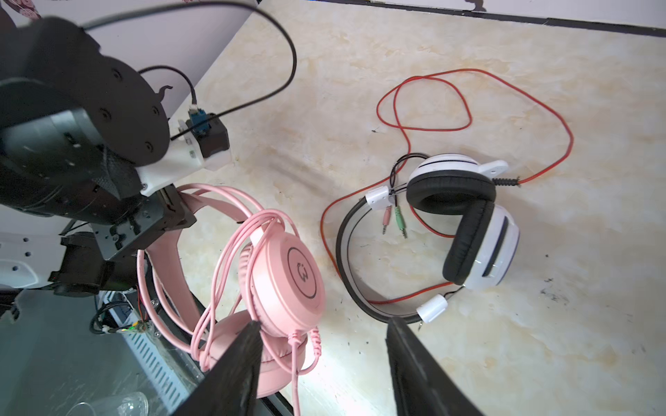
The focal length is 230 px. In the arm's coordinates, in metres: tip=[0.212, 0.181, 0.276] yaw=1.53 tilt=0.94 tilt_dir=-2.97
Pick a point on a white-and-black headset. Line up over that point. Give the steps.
White-and-black headset: pixel (469, 222)
Where the gripper would land: (373, 320)
Error right in the picture ≈ 0.115 m
Error up in the picture ≈ 0.087 m
Picture right, in the arm's axes = (cos(yaw), sin(yaw)) = (cos(1.53), sin(1.53)) = (0.041, 0.999)
Picture up, in the arm's axes = (-sin(yaw), cos(yaw)) = (-0.999, 0.041)
Move = error right × picture right + error up × picture up = 0.115 × (0.041, 0.999) + 0.087 × (-0.999, 0.041) = (-0.082, 0.118) m
Goal = tip + move = (0.212, 0.181) + (-0.082, 0.118) = (0.130, 0.299) m
Length of the move = √((-0.082)² + 0.118²) = 0.144 m
Lined up already (within 0.02 m)? 0.144 ≥ 0.02, so no
